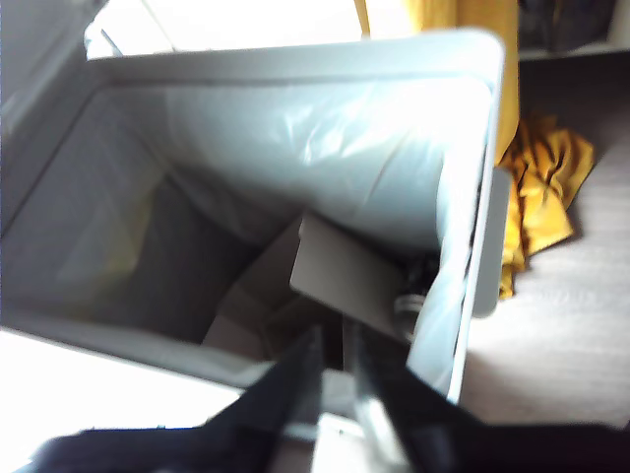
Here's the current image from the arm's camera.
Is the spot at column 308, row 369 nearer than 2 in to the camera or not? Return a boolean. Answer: false
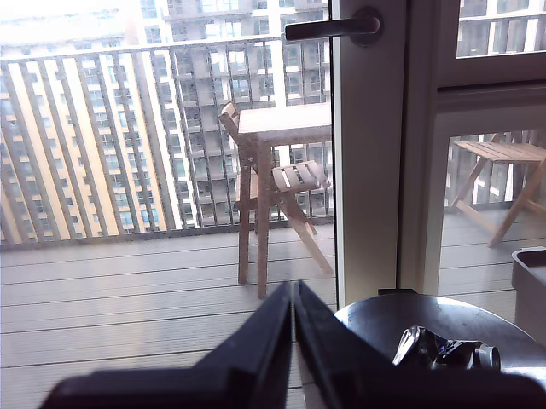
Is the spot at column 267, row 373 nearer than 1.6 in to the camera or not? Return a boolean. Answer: false
